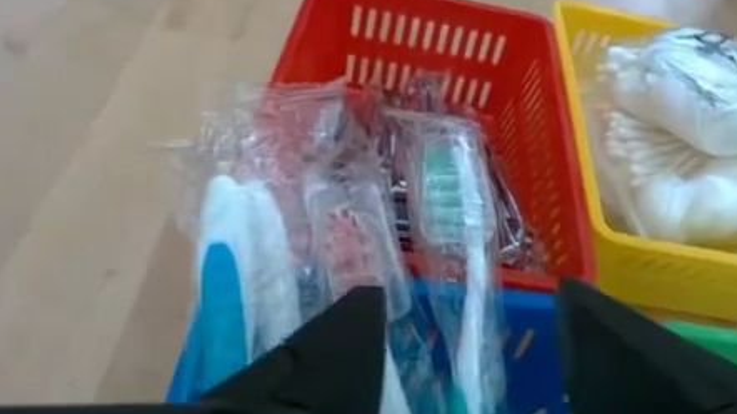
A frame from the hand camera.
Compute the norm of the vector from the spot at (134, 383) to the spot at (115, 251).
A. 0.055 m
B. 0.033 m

A.

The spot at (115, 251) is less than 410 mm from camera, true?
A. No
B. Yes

B.

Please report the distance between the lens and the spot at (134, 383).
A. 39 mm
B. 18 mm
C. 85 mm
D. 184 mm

D.

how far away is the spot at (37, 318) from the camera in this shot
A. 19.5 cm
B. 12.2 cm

A.

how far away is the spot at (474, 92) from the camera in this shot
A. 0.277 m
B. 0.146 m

A.

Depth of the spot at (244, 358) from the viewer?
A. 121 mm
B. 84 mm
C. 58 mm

A.

